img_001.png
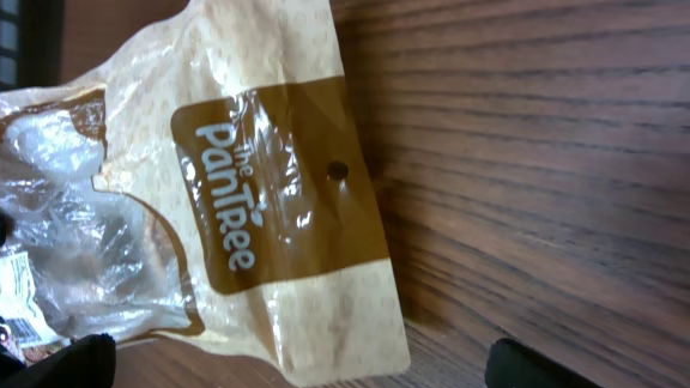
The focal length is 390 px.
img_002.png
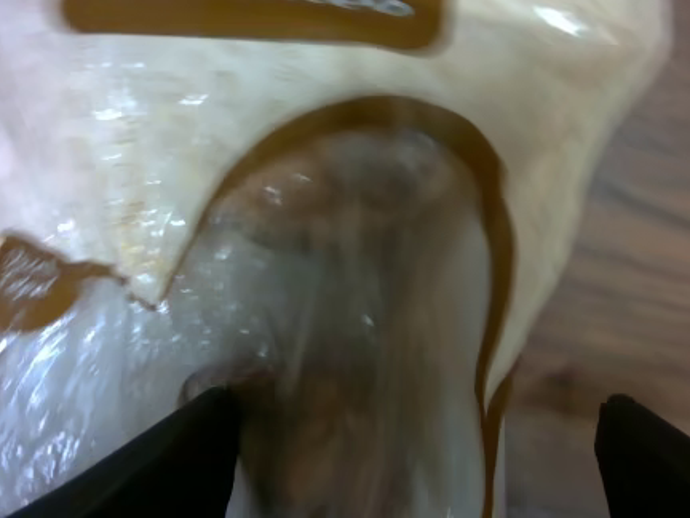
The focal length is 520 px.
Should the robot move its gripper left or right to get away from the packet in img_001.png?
Right
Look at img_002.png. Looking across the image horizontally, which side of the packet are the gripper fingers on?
Right
